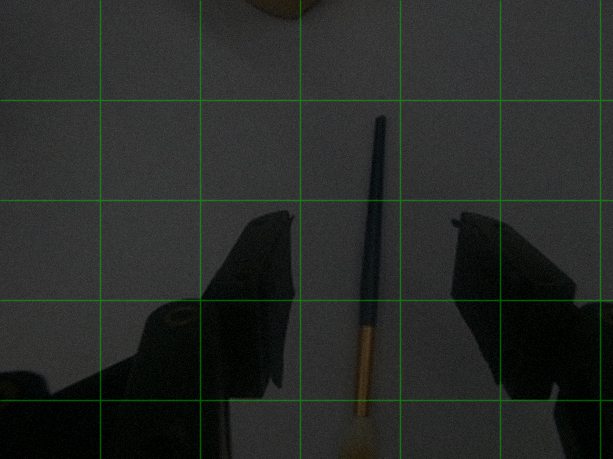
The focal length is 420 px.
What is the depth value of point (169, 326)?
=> 7 centimeters.
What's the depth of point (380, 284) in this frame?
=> 18 centimeters.
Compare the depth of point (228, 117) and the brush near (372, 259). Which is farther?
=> Point (228, 117).
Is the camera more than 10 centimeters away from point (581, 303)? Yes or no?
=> Yes.
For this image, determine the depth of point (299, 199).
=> 20 centimeters.
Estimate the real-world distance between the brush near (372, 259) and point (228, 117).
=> 11 centimeters.
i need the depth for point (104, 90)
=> 24 centimeters.
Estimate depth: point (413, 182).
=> 20 centimeters.
